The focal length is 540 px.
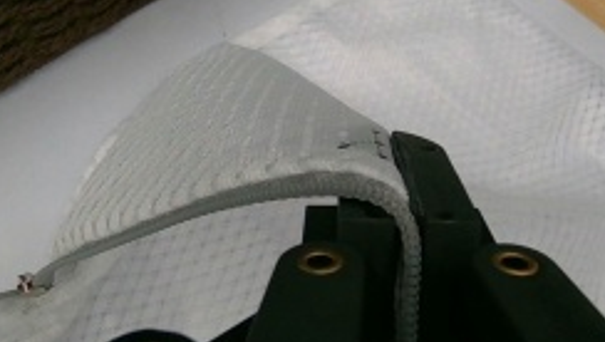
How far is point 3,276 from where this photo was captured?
0.692ft

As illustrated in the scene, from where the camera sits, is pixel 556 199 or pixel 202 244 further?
pixel 556 199

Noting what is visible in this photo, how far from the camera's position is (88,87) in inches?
9.86

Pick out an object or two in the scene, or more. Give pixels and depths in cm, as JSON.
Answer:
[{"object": "bag", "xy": [559, 147], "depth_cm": 26.2}]

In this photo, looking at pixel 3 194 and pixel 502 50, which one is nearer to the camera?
pixel 3 194

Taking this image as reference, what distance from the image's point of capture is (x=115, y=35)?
264 millimetres

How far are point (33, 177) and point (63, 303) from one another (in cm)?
5.6

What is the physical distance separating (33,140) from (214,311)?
108mm

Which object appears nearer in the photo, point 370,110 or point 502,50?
point 370,110

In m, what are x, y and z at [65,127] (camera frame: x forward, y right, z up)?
(0.241, -0.102, 0.019)

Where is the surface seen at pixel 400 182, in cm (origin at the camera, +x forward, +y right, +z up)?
(9.4, 1.7, -0.2)

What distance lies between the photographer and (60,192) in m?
0.228

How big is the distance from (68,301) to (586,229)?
223mm

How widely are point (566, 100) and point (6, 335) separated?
272mm

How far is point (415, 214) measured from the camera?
3.38 inches

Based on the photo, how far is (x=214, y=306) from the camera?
0.211 metres

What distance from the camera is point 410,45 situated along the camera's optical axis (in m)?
0.280

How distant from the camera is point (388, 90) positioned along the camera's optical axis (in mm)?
266
